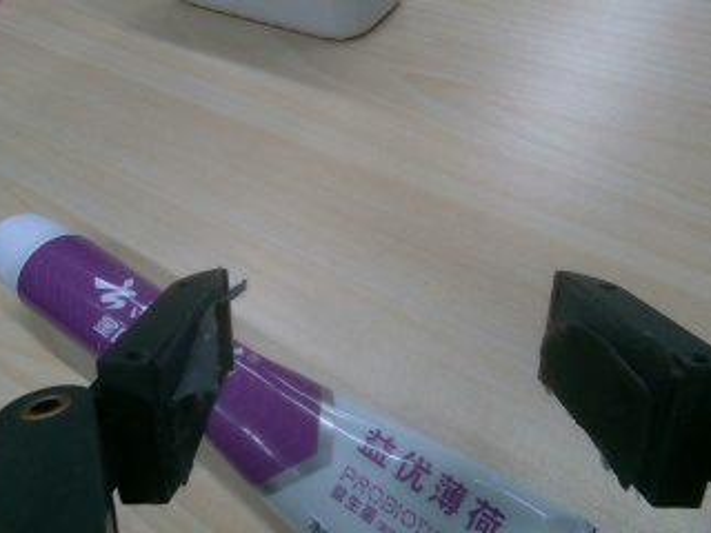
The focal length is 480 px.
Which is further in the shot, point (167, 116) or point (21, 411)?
point (167, 116)

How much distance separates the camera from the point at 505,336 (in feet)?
0.528

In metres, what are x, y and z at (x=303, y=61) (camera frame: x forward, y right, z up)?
(0.257, -0.028, 0.110)

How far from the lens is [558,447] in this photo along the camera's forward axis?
140 mm

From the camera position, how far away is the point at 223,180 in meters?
0.210

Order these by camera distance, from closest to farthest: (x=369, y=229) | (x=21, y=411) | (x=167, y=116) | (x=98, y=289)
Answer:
1. (x=21, y=411)
2. (x=98, y=289)
3. (x=369, y=229)
4. (x=167, y=116)

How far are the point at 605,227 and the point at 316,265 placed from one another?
0.359 ft

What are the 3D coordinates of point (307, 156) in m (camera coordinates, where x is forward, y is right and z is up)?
(0.215, -0.021, 0.049)

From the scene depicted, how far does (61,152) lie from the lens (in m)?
0.228

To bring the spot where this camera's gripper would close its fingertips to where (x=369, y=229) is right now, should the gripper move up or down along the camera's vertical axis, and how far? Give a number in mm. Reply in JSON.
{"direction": "up", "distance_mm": 21}

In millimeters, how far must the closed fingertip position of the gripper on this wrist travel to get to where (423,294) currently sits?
62

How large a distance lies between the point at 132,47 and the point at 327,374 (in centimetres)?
23.6

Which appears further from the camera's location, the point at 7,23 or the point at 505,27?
the point at 7,23

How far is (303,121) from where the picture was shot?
0.229 meters

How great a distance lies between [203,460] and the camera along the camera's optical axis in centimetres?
14.3

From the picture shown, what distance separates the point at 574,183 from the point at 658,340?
0.143 m

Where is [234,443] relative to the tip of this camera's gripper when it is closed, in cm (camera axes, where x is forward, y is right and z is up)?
(1.4, -3.8, -4.0)

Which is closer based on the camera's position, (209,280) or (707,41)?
(209,280)

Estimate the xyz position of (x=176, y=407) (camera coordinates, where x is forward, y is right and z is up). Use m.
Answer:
(0.070, -0.026, -0.021)

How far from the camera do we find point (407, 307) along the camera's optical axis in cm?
16.9

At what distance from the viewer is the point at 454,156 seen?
0.687 feet

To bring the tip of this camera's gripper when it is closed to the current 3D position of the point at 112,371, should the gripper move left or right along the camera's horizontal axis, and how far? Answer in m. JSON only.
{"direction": "left", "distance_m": 0.039}

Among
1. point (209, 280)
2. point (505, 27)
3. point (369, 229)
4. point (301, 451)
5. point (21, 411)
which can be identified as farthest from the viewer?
point (505, 27)

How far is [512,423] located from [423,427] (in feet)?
0.087

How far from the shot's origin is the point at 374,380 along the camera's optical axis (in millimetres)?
155

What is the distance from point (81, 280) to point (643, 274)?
0.616 ft

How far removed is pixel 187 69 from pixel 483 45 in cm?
15.9
